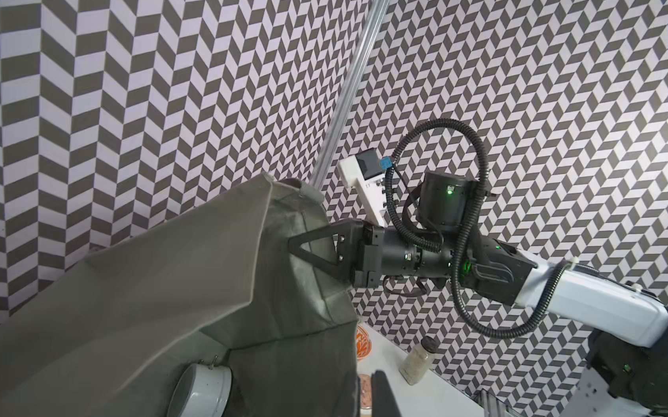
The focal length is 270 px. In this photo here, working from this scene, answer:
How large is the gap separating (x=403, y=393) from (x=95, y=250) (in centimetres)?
65.5

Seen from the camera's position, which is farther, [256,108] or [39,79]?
[256,108]

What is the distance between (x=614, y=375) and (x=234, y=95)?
69.2cm

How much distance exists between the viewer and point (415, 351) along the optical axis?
24.94 inches

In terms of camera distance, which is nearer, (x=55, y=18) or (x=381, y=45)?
(x=55, y=18)

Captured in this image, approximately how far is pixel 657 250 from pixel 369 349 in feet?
2.170

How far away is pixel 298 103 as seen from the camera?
2.161 ft

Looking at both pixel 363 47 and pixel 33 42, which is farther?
pixel 363 47

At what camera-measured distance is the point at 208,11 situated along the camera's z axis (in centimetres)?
40.1

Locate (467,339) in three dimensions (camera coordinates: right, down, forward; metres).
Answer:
(0.382, 0.351, 0.723)

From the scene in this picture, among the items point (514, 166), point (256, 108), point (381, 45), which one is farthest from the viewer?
point (381, 45)

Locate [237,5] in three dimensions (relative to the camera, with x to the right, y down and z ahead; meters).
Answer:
(-0.144, -0.288, 0.430)

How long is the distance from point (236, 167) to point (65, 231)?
0.283 m

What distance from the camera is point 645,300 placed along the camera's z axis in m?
0.270

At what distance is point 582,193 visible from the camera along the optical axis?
570mm

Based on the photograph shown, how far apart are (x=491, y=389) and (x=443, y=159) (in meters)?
0.620

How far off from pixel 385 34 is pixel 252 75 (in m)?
0.411

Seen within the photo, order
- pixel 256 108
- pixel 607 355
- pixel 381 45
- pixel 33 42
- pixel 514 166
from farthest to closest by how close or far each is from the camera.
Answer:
pixel 381 45
pixel 514 166
pixel 256 108
pixel 607 355
pixel 33 42

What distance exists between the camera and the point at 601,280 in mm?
286

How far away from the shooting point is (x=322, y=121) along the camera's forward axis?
778mm

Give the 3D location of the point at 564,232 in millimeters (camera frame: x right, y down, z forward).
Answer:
(543, 52, 593)

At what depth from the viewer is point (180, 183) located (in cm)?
48.8

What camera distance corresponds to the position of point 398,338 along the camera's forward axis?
824mm
